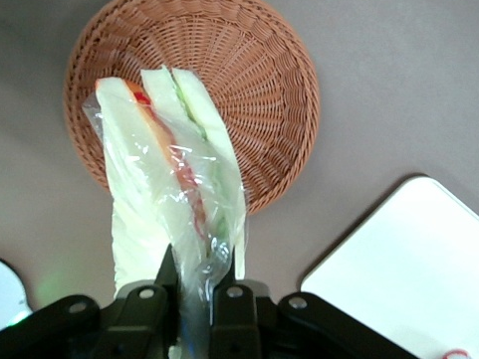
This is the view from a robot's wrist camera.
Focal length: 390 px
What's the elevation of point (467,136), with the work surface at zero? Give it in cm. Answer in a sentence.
Measured up from the work surface, point (467,136) is at 0.0 cm.

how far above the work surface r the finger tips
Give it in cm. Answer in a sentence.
To bring its tips level with the work surface, the hand must descend 34.3 cm.

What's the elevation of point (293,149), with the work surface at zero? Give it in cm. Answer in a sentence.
Point (293,149) is 4.3 cm above the work surface.

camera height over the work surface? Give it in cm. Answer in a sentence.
The lens's height over the work surface is 48.0 cm.

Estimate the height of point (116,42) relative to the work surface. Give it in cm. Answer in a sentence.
Point (116,42) is 2.4 cm above the work surface.

